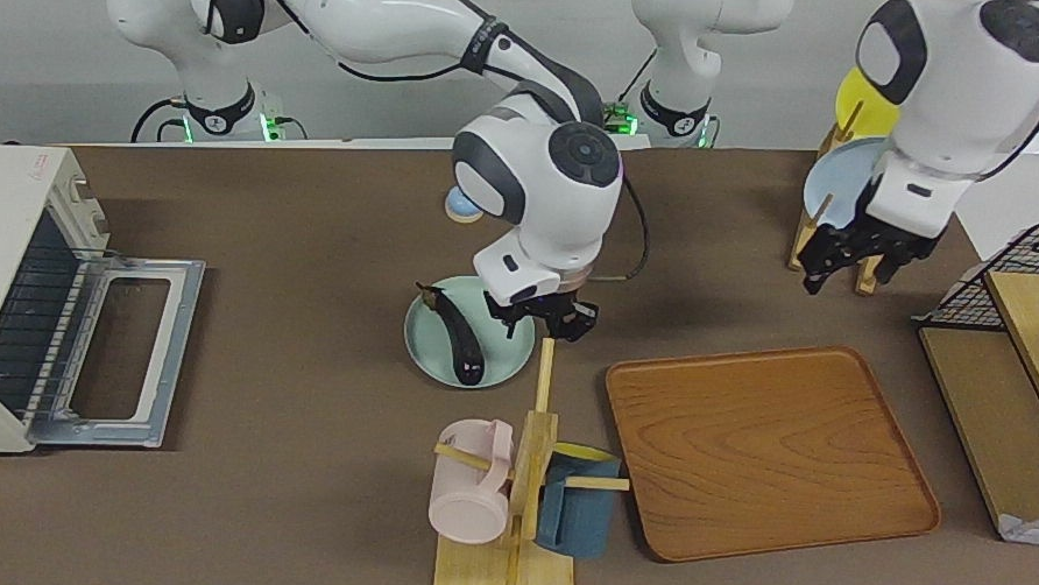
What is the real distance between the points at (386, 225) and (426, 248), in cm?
8.2
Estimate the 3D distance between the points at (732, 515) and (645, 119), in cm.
75.5
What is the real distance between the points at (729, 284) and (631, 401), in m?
0.27
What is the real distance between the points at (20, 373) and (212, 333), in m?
0.25
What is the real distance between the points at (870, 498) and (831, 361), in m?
0.19
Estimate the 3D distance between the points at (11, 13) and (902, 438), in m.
1.97
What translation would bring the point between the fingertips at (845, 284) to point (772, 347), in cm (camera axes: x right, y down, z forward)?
-0.8, 8.9, 16.9
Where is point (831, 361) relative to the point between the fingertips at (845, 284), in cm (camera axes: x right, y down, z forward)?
6.9, 10.7, 15.9
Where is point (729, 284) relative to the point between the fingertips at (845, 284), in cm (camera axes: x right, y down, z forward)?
-4.3, -0.1, 23.5
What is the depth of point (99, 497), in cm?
88.4
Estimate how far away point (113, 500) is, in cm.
88.0
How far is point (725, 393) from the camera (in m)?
0.97
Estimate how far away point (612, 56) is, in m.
1.84
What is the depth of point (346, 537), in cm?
86.0
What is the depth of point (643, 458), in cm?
91.5
